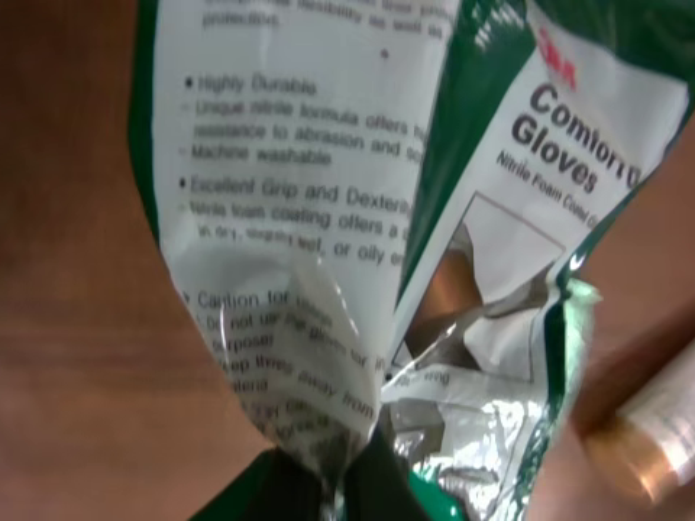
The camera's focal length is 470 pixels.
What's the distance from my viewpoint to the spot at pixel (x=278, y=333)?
85 mm

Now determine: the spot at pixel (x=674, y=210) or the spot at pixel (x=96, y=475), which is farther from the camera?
the spot at pixel (x=674, y=210)

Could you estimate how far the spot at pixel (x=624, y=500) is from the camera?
378 mm

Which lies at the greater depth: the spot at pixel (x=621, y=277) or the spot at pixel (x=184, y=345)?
the spot at pixel (x=621, y=277)

